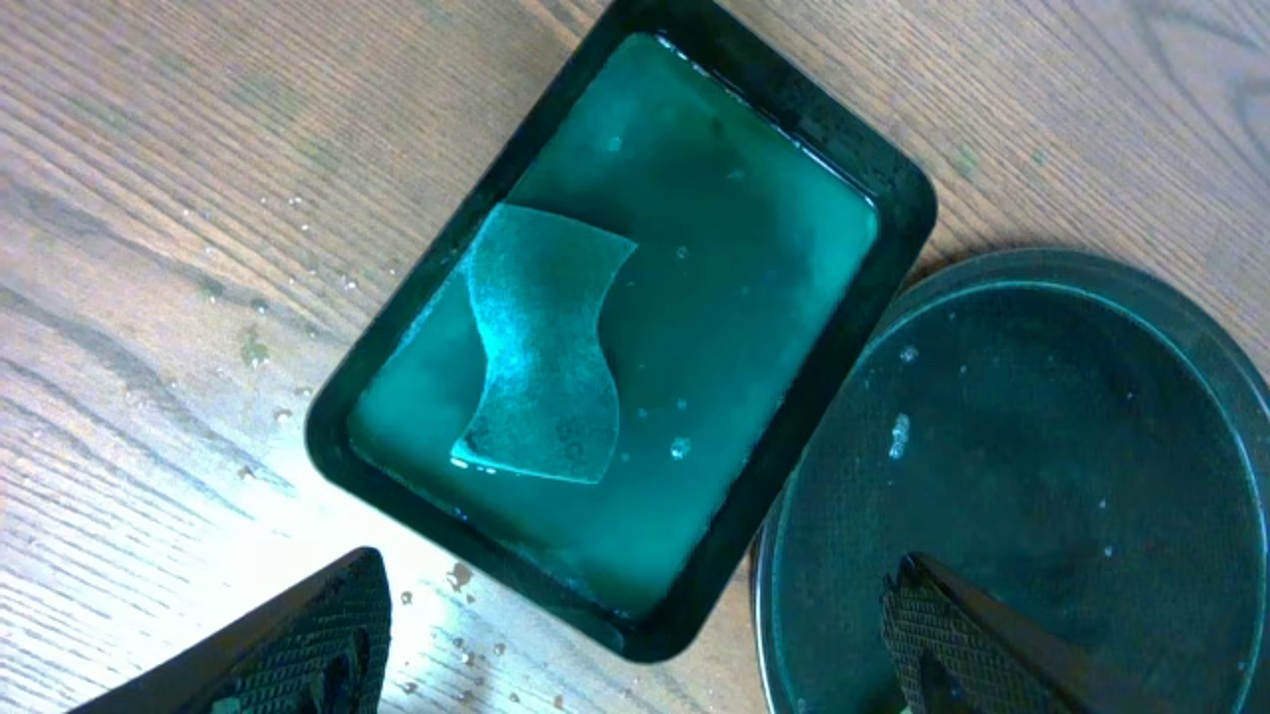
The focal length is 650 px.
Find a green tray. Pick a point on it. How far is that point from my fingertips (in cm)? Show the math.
Where the fingertips would meet: at (631, 586), depth ≈ 9.5 cm
Green tray: at (477, 540), depth ≈ 28.8 cm
Ahead = object depth − fingertip depth = 28.8 − 9.5 = 19.3 cm
Right of the fingertips ≈ -7.1 cm
Down from the fingertips ≈ 4.8 cm
Distance = √(ahead² + right² + down²) = √(19.3² + (-7.1)² + 4.8²) = 21.1 cm
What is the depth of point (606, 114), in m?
0.32
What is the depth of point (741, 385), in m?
0.33
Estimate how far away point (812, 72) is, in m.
0.35
